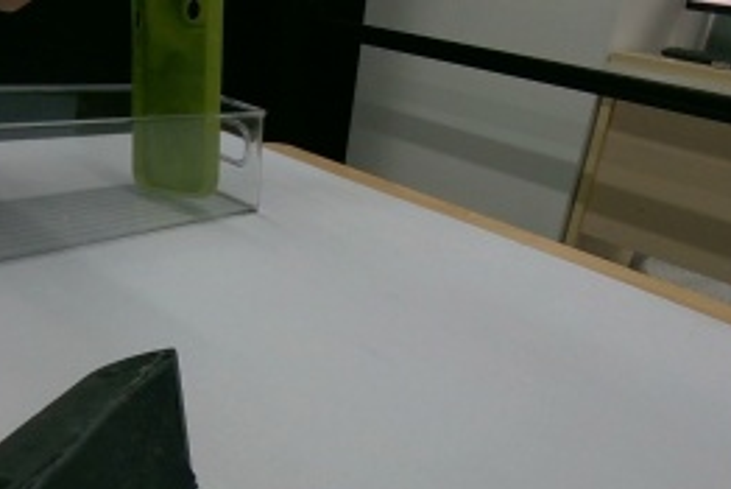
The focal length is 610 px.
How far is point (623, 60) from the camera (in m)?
1.328
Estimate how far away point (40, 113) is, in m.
0.371
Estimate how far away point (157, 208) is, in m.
0.401
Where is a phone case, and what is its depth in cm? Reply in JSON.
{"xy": [177, 93], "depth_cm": 42.4}
